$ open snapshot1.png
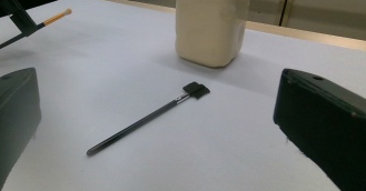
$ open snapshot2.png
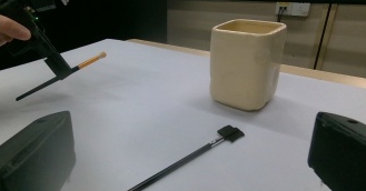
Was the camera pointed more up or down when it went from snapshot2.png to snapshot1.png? down
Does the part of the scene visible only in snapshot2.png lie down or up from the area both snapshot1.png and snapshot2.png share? up
